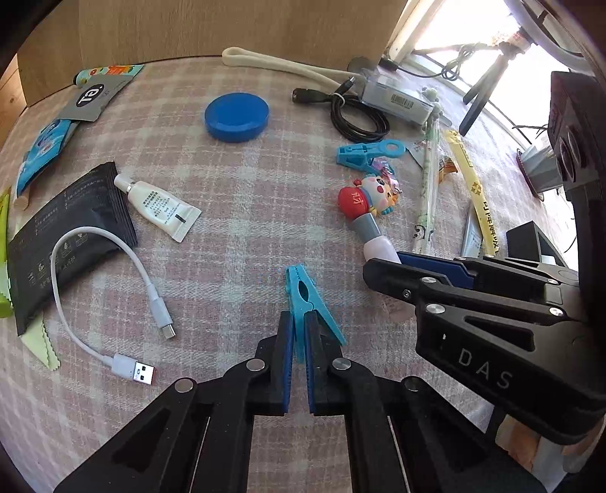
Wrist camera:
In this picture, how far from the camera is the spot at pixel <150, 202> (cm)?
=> 12.2
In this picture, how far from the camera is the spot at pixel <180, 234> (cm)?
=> 12.8
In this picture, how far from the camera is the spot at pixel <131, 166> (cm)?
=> 13.0
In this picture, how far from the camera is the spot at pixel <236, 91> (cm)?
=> 16.7
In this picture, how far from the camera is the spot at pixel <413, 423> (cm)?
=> 4.9
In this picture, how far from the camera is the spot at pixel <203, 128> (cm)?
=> 15.0
